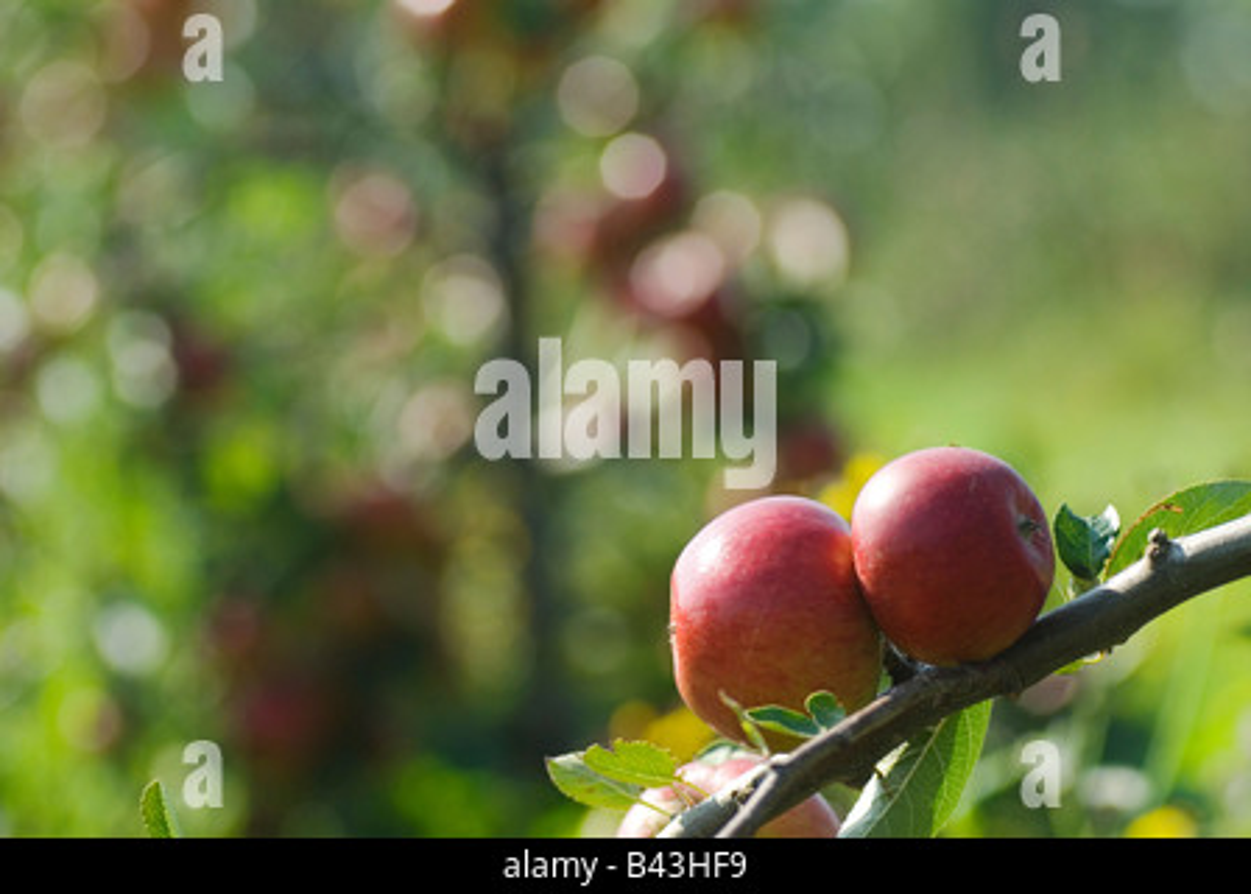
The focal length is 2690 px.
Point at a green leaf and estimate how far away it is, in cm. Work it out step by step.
Pixel: (920, 780)
Opposite edges: (841, 836), (989, 711)
Size in pixels = sqrt((989 - 841)^2 + (836 - 711)^2) = 194 px
Actual size: about 6.0 cm
Depth = focal length * actual size / size in pixels = 2690 * 6.0 / 194 = 83.2 cm
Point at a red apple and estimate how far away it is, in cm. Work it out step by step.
Pixel: (772, 613)
Opposite edges: (741, 738), (786, 498)
Size in pixels = sqrt((786 - 741)^2 + (738 - 498)^2) = 244 px
Actual size: about 7.9 cm
Depth = focal length * actual size / size in pixels = 2690 * 7.9 / 244 = 87.1 cm
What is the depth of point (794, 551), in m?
0.870
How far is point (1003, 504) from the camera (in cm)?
85.2
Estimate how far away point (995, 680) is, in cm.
81.6
